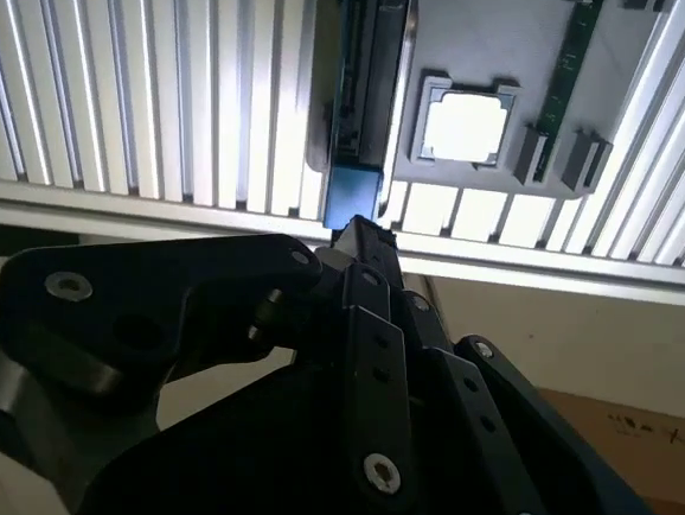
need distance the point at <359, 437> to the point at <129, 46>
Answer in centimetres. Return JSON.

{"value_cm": 32}

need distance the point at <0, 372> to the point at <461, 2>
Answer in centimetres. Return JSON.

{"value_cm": 30}

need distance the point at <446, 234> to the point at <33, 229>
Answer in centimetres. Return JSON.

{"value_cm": 33}

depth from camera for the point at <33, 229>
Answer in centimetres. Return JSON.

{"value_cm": 38}

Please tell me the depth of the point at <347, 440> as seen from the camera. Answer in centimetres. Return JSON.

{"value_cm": 7}

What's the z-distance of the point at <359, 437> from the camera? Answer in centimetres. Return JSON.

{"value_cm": 7}

